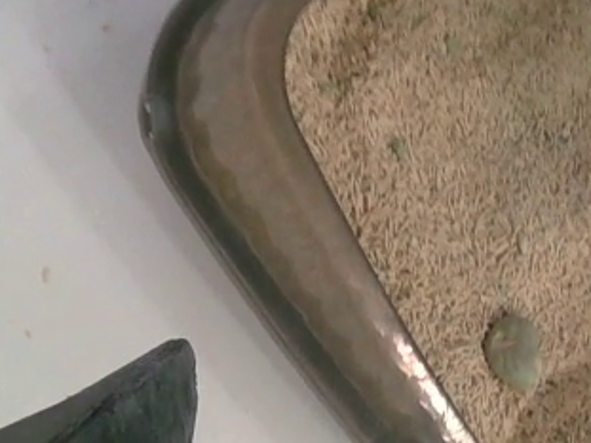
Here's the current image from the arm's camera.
1. Check the photo: how much farther is the spot at pixel (489, 219) than the spot at pixel (329, 221)? Reply in plain English.
Behind the spot at pixel (329, 221), at a greater camera distance, sits the spot at pixel (489, 219), by 12.1 cm.
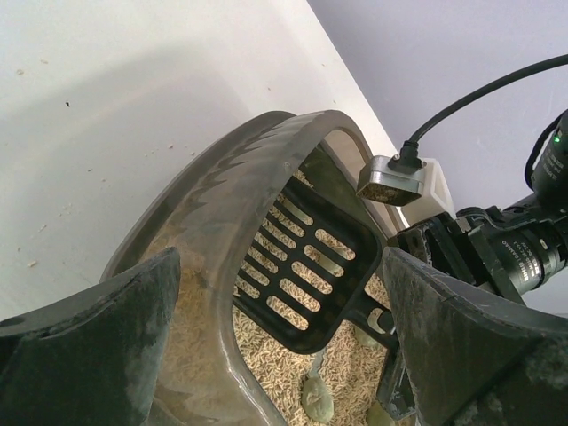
2. Check the photo: how much farther is the spot at pixel (378, 20) than the spot at pixel (192, 284)? Reply in plain English.
Behind the spot at pixel (192, 284), at a greater camera distance, sits the spot at pixel (378, 20), by 42.4 cm.
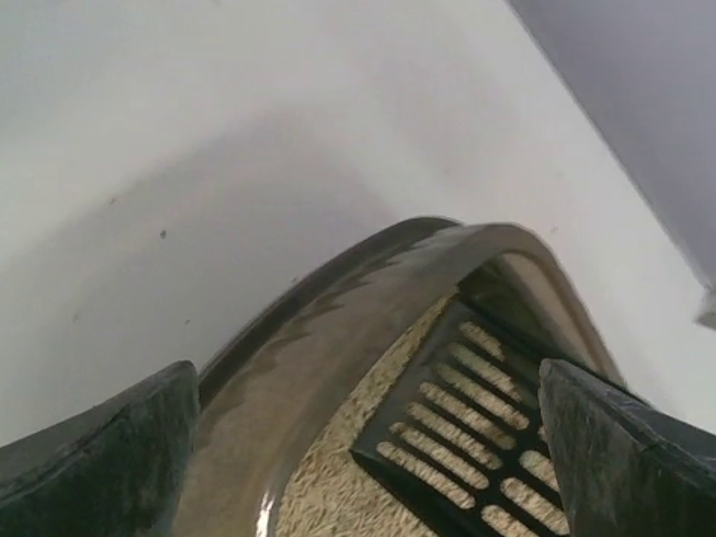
3. Check the photo: how much farther is the spot at pixel (574, 279) than the spot at pixel (67, 86)? Reply in plain English.
Behind the spot at pixel (67, 86), at a greater camera distance, sits the spot at pixel (574, 279), by 17.4 cm.
